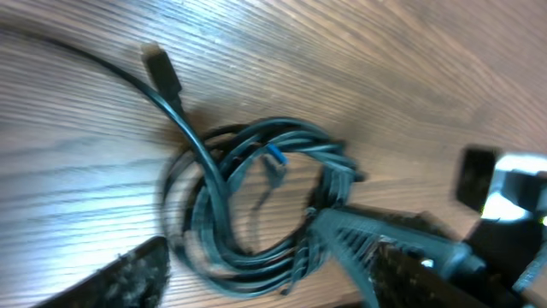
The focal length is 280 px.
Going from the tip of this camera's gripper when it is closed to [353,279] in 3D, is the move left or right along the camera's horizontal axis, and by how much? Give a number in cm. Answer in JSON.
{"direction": "right", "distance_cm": 4.9}

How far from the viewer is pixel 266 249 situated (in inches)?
11.17

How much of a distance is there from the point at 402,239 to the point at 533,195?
72 millimetres

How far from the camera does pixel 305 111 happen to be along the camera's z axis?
0.242 metres

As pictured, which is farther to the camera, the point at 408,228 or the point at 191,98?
the point at 191,98

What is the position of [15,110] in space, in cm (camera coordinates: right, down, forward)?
(-14.3, -2.4, 15.2)

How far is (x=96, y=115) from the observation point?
0.171 metres

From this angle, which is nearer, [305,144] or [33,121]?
[33,121]

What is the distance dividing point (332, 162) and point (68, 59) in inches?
8.05

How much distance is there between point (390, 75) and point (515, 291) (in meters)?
0.199

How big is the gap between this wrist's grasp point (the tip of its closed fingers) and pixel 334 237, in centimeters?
8.9

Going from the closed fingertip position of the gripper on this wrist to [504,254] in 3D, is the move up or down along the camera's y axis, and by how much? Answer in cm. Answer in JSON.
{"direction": "down", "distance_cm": 2.1}

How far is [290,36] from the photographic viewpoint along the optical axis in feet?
0.688

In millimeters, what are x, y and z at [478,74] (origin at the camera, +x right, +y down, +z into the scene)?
(254, -99, 342)

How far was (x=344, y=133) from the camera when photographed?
0.275 m

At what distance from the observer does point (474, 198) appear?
17.5 cm

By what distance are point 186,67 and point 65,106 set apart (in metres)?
0.075

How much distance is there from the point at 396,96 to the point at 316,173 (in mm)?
117

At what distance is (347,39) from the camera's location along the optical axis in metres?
0.234

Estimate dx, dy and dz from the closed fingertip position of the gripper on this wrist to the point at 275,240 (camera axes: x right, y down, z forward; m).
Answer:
(0.002, 0.055, 0.191)

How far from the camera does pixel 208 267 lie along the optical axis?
9.85 inches

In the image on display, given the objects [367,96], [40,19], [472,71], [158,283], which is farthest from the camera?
[472,71]

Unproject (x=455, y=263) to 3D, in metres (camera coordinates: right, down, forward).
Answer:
(0.098, 0.059, 0.149)

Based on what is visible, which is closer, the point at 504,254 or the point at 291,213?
the point at 504,254

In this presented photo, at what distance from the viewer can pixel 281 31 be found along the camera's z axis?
205 millimetres

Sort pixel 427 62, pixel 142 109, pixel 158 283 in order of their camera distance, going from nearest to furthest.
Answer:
1. pixel 158 283
2. pixel 142 109
3. pixel 427 62
